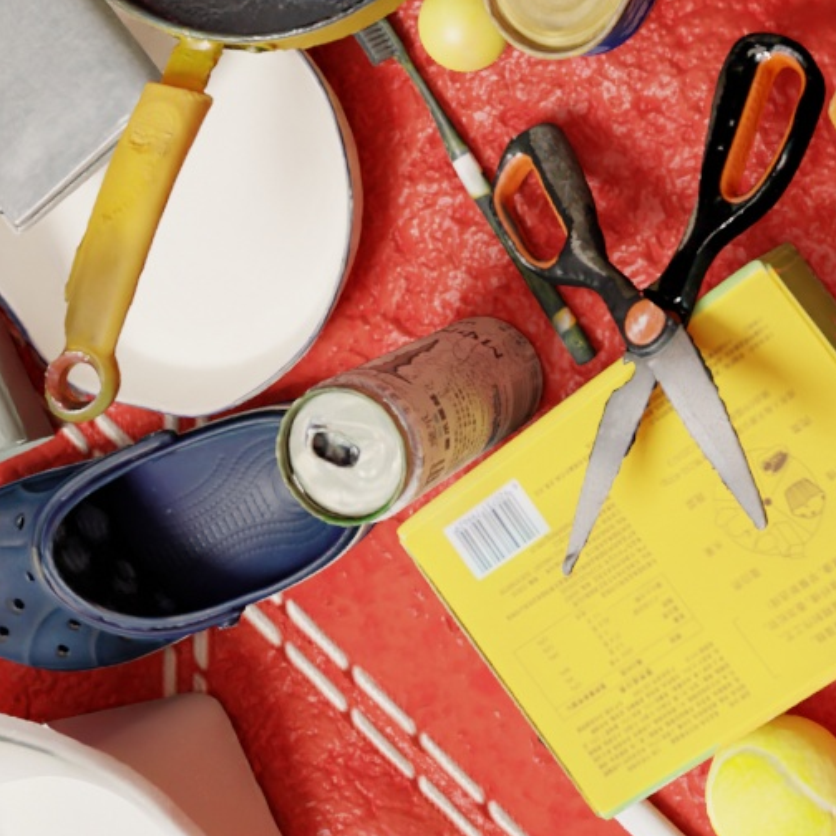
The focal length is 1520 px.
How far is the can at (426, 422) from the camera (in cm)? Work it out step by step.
Opposite edges: (285, 483), (538, 356)
Real size: about 11.8 cm
Size in pixels = sqrt((538 - 285)^2 + (483 - 356)^2) = 283 px
Distance = focal length * real size / size in pixels = 1520 * 11.8 / 283 = 63.4 cm
